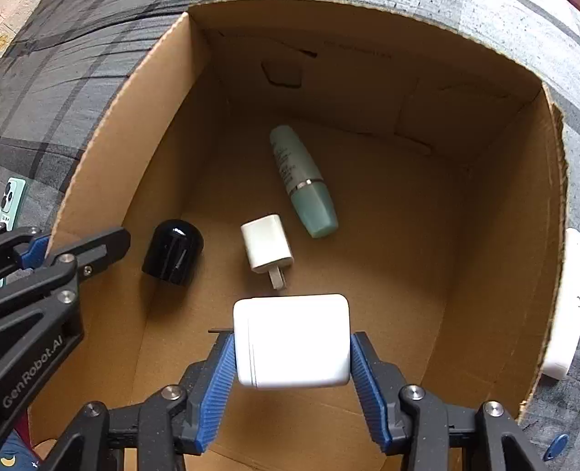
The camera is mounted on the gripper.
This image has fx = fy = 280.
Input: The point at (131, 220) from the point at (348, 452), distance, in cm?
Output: 21.5
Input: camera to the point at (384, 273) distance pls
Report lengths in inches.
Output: 7.1
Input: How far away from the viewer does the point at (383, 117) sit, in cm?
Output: 18.2
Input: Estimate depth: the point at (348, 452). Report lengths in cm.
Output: 15.5
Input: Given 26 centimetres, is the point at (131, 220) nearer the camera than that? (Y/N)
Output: Y.
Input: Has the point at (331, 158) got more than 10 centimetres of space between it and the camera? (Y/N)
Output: Y.
